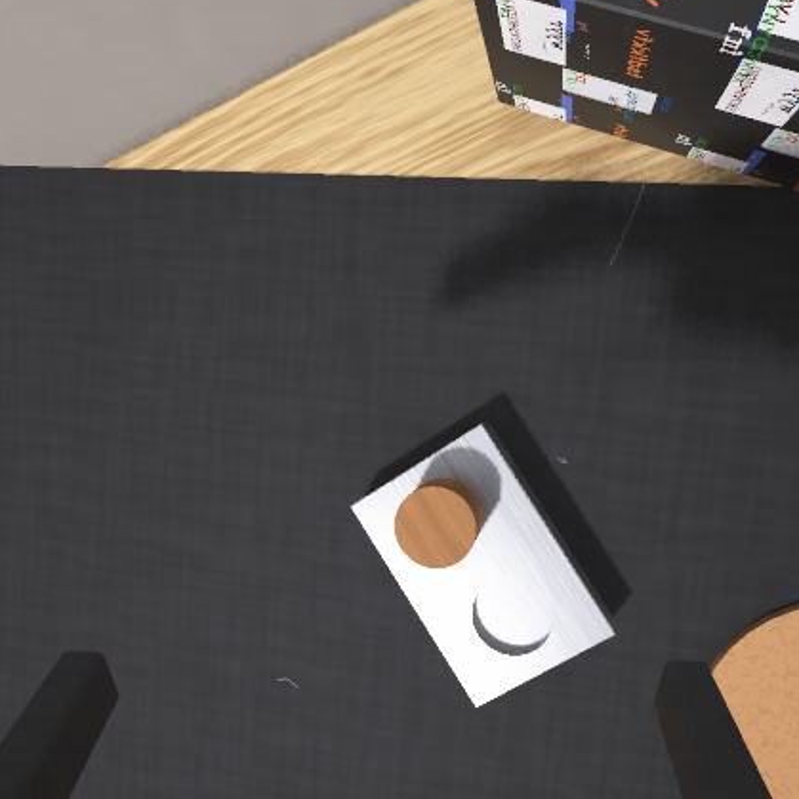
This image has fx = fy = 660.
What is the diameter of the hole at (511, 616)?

0.029 m

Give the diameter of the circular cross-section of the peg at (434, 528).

0.028 m

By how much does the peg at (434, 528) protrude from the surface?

0.018 m

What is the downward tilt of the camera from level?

76°

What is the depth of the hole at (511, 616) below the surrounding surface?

0.004 m

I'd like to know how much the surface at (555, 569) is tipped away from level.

0°

